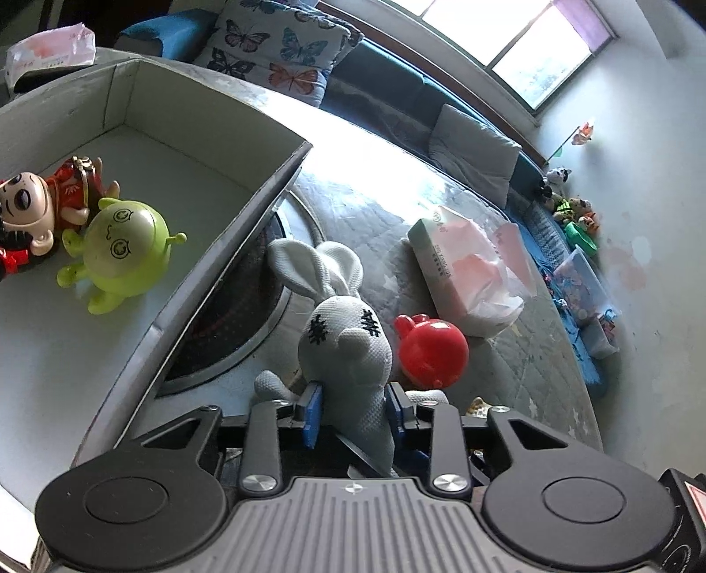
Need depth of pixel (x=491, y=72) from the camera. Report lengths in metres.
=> Pixel (x=491, y=72) has a depth from the camera of 1.974 metres.
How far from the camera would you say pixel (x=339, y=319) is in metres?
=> In camera coordinates, pixel (x=339, y=319) has a depth of 0.145 metres.
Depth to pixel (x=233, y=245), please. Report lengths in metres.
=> The camera sees pixel (x=233, y=245) at a depth of 0.128 metres.
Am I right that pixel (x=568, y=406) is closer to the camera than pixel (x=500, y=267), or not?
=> no
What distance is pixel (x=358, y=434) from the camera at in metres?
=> The picture puts pixel (x=358, y=434) at a depth of 0.135 metres.
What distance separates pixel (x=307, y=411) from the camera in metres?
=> From where the picture was taken, pixel (x=307, y=411) is about 0.107 metres away.
